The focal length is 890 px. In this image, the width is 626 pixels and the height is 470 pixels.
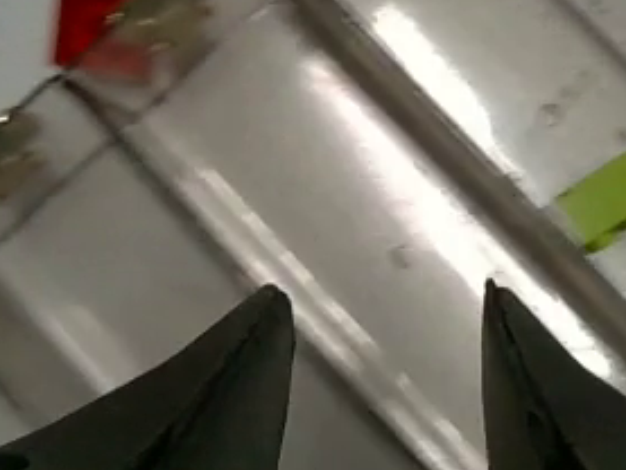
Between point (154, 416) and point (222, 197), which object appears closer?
point (154, 416)

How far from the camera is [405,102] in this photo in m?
0.336

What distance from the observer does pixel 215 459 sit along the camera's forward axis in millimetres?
96

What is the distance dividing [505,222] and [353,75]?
3.19 inches

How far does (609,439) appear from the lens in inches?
3.25

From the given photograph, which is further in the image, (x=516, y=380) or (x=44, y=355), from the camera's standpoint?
(x=44, y=355)

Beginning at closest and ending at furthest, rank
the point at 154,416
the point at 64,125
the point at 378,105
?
the point at 154,416 → the point at 64,125 → the point at 378,105

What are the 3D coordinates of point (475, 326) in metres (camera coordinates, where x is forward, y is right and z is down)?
(0.326, 0.061, 0.034)

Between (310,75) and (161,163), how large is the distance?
0.066 metres

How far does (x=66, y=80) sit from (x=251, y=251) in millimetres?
93

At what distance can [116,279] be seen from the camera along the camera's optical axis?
1.137ft

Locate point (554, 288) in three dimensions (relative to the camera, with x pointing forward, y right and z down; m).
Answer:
(0.324, 0.090, 0.020)

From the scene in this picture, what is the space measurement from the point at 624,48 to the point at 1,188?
0.756 feet

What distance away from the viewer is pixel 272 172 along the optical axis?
34.2cm

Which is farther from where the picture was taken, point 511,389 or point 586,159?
point 586,159

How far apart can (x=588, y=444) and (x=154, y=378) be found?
5.0 centimetres

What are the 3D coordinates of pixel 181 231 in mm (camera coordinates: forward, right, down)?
(345, -49, -1)

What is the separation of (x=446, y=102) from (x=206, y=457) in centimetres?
26.1

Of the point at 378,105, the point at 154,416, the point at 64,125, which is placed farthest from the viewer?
the point at 378,105

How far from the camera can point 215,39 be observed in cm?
34.3

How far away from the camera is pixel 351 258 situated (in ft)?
1.098

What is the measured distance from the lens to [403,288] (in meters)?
0.331

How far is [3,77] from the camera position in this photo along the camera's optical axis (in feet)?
1.178
